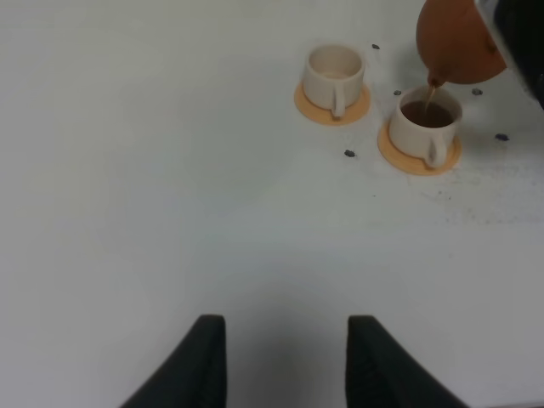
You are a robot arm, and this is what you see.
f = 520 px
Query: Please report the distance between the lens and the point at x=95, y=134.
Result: roughly 515mm
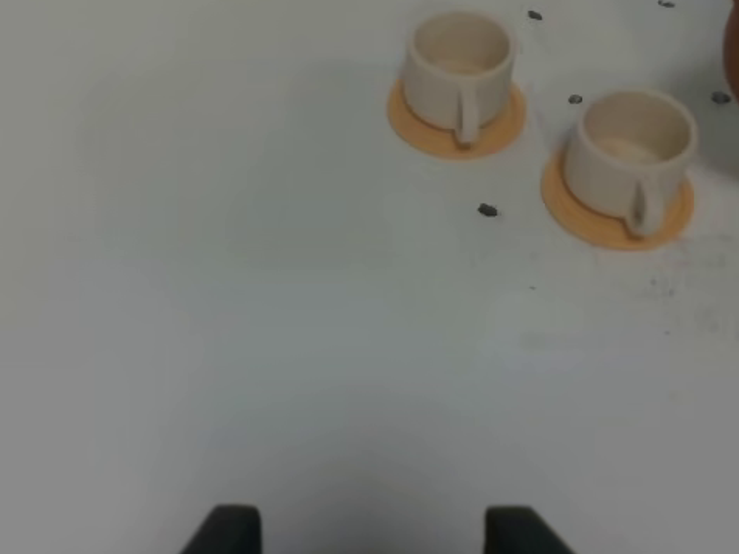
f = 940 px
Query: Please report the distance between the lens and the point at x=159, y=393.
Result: roughly 424mm
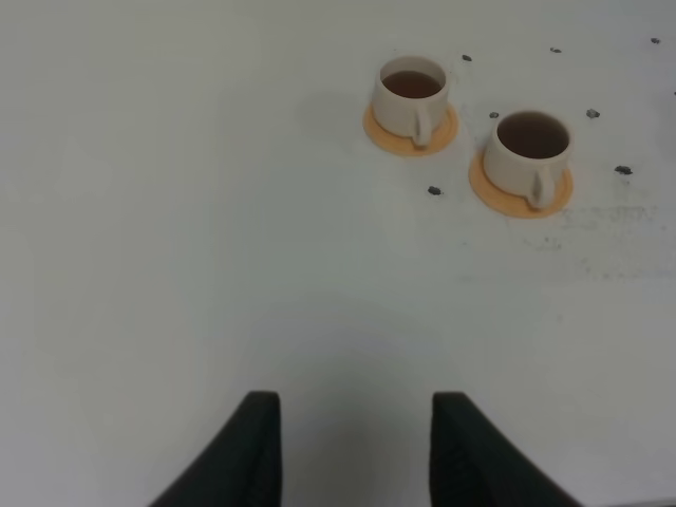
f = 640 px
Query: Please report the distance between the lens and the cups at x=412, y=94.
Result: roughly 521mm
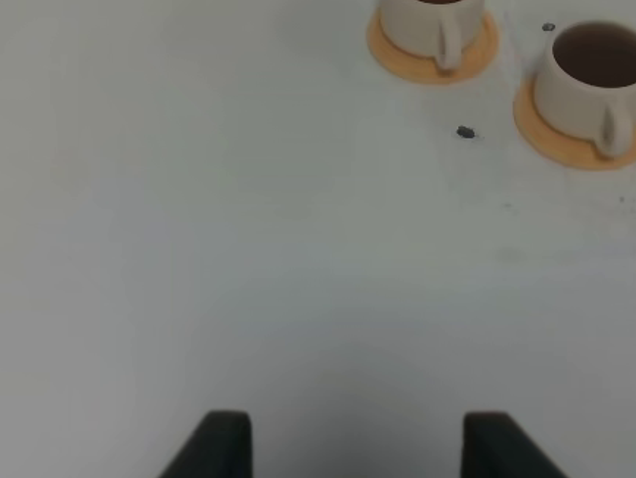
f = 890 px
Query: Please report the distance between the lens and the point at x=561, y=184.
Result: roughly 469mm
